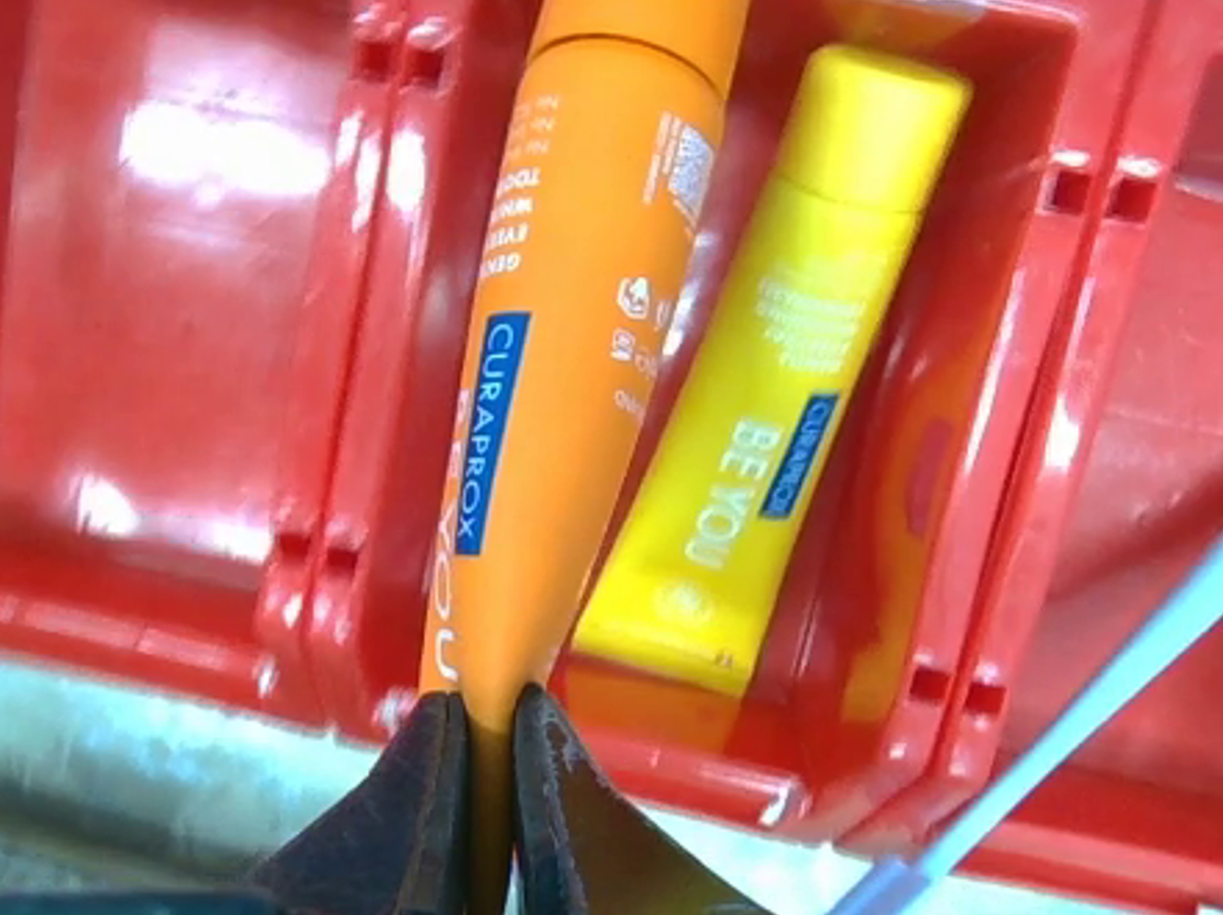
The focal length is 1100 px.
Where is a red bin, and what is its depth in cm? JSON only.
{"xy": [92, 262], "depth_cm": 27.4}
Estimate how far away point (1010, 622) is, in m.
0.196
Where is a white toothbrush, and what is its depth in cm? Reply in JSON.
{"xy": [1135, 644], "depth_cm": 24.5}
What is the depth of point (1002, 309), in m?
0.186
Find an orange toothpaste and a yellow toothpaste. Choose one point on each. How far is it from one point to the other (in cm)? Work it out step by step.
Orange toothpaste: at (564, 317), depth ≈ 13.9 cm
Yellow toothpaste: at (772, 372), depth ≈ 21.9 cm
Offset in the image plane ≈ 4.7 cm
Depth offset = 21.9 - 13.9 = 8.0 cm
Total distance = √(offset in the image plane² + depth offset²) = √(4.7² + 8.0²) = 9.3 cm
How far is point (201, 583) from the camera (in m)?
0.285
